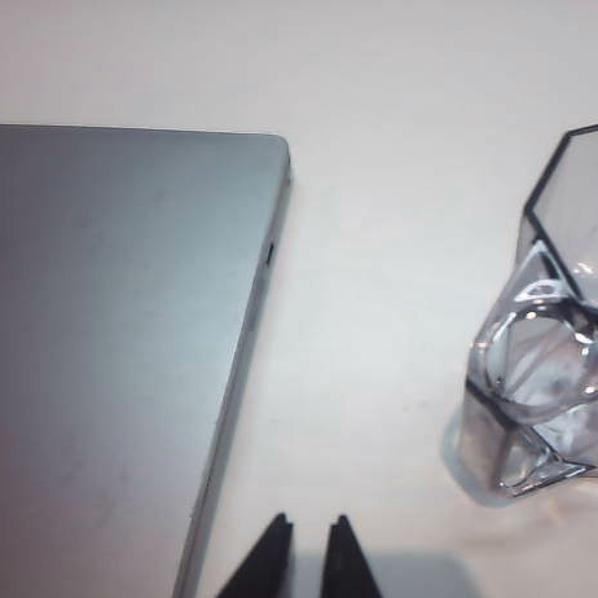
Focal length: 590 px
How far must the arm move sideways so the gripper is aligned with the laptop at column 111, row 251? (in metres) Left by 0.104 m
Checking: how far is the laptop at column 111, row 251 from my camera right now? (in metres) About 0.251 m
